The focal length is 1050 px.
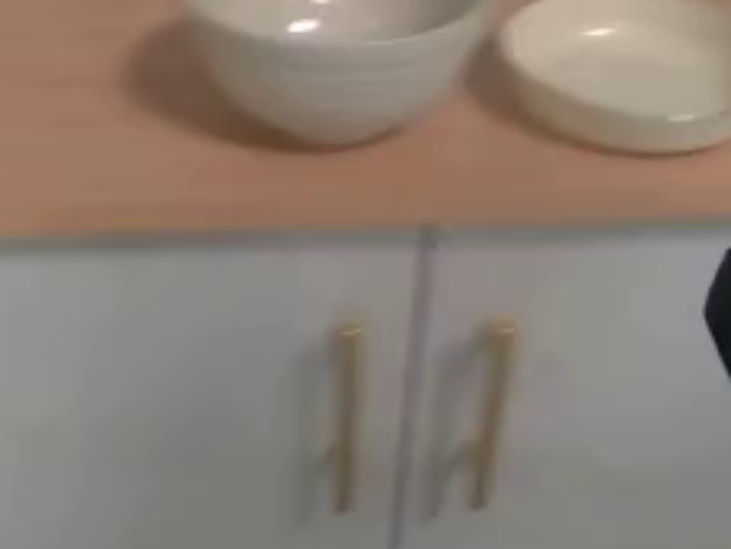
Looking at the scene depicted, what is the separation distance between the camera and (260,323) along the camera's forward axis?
497 mm

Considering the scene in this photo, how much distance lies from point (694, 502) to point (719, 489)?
0.016 metres

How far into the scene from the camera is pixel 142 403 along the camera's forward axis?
52.3cm

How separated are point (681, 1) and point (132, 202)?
1.107 ft

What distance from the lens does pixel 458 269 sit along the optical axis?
490mm

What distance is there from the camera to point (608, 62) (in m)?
0.566

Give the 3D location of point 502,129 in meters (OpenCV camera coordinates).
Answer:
(0.062, -0.067, 0.499)

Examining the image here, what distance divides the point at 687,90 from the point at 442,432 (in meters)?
0.215

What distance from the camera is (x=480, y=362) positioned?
534 mm

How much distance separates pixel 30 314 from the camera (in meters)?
0.477

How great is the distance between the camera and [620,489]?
0.615m

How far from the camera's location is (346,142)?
0.477m

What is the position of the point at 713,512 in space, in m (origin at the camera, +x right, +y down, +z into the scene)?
(0.207, 0.144, 0.641)

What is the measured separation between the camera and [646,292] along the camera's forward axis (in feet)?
1.692

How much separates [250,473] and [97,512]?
0.092 meters

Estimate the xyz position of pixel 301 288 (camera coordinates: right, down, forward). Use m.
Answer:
(-0.031, 0.007, 0.487)

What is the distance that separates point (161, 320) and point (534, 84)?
206 mm

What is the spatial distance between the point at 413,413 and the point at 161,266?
16.1 centimetres
